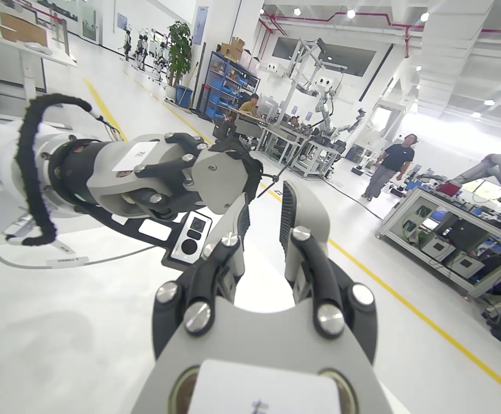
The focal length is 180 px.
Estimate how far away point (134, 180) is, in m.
0.121
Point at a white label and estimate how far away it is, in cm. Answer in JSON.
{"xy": [227, 387], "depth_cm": 4.2}
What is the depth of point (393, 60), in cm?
509.4
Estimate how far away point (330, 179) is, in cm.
471.4
